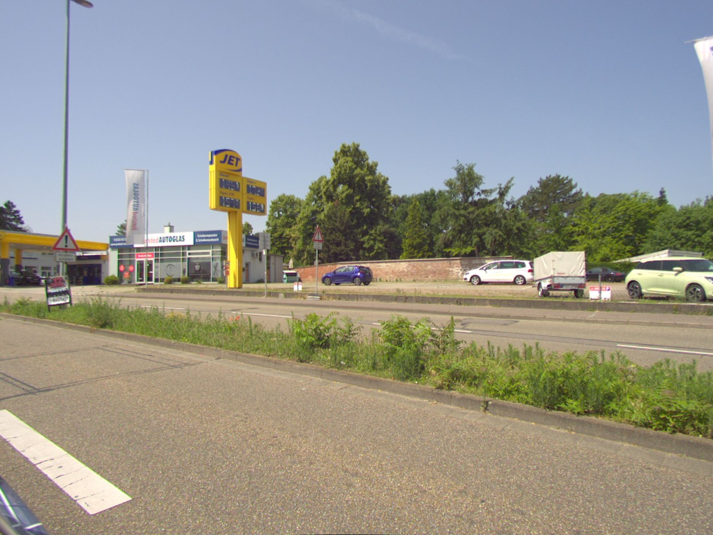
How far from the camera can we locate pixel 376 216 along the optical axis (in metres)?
60.8

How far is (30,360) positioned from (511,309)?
13.4m

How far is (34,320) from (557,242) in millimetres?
68232

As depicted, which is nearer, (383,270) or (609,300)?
(609,300)

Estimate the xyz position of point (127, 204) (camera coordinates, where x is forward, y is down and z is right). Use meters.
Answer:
(29.24, -4.04, -15.19)

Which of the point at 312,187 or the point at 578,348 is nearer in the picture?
the point at 578,348

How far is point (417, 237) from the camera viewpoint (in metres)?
54.5

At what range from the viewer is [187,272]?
40.0 metres

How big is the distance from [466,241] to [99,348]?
34734mm

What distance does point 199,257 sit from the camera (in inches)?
1585

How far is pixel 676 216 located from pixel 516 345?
67757 mm

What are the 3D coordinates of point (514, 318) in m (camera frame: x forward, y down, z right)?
(13.29, 1.47, 4.67)

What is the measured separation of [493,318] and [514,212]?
27.9m

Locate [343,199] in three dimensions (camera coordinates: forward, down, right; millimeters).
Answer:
(57923, -8629, -1684)

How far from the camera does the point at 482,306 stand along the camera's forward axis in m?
16.6

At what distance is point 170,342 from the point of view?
347 inches

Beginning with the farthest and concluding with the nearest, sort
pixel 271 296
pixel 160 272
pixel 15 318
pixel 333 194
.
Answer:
pixel 333 194, pixel 160 272, pixel 271 296, pixel 15 318

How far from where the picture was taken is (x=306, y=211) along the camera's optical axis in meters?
72.2

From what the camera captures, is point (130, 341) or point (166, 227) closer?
point (130, 341)

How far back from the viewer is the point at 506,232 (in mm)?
41049

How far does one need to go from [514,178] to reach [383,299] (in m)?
25.4

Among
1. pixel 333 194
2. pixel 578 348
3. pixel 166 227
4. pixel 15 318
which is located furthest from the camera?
pixel 333 194

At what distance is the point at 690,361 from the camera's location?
6.92 meters
